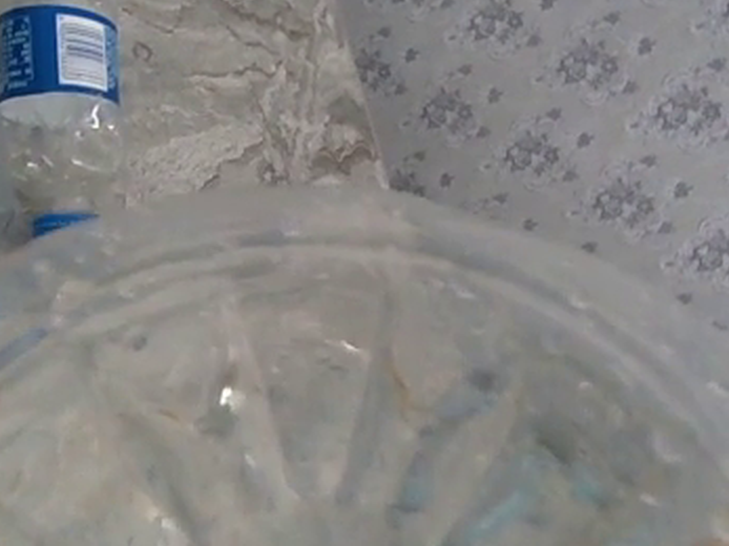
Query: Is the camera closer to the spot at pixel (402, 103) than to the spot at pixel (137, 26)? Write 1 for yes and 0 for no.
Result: 0
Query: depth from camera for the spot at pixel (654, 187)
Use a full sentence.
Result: The image puts the spot at pixel (654, 187) at a depth of 66.3 cm.
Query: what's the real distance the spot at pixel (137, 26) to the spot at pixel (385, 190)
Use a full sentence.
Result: The distance separating the spot at pixel (137, 26) and the spot at pixel (385, 190) is roughly 26.6 cm.
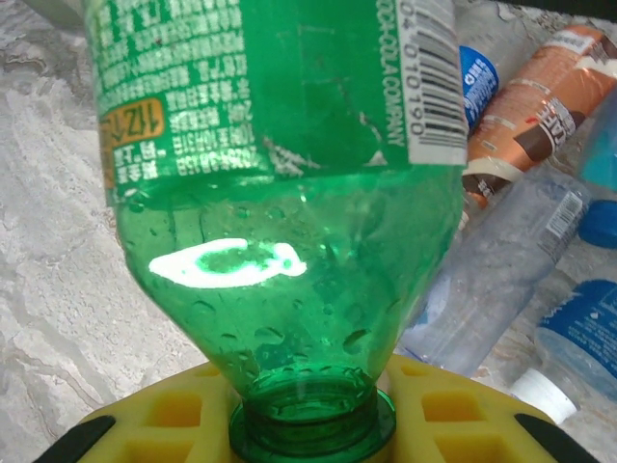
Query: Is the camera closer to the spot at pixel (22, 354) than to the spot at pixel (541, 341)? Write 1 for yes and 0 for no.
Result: 0
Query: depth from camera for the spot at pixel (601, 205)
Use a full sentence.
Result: The image puts the spot at pixel (601, 205) at a depth of 24.6 cm.
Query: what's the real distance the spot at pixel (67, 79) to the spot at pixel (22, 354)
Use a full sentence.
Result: The distance separating the spot at pixel (67, 79) and the spot at pixel (22, 354) is roughly 27.3 cm.
